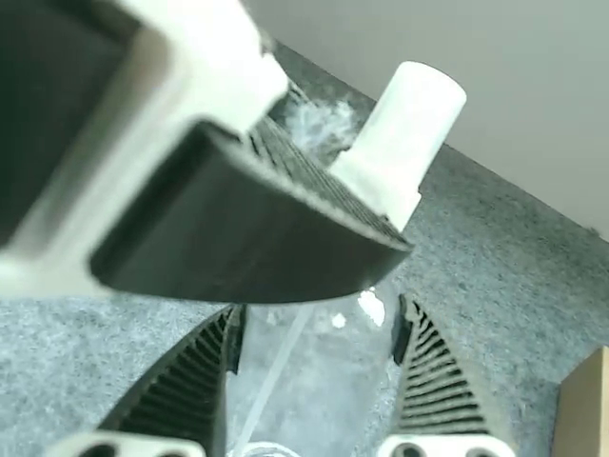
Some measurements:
> How much extra depth does the surface at (387, 80) have over the surface at (71, 425), in metres? Digits only.
0.305
> how far away is the surface at (543, 231) from the surface at (71, 425)
Report lengths in metres. Digits only.
0.381
> Can you estimate how far the surface at (467, 55) is from the surface at (387, 80), in metres? Digits only.
0.091
> The surface at (444, 148): how much farther than the surface at (433, 300), in metres? Digits only.
0.171
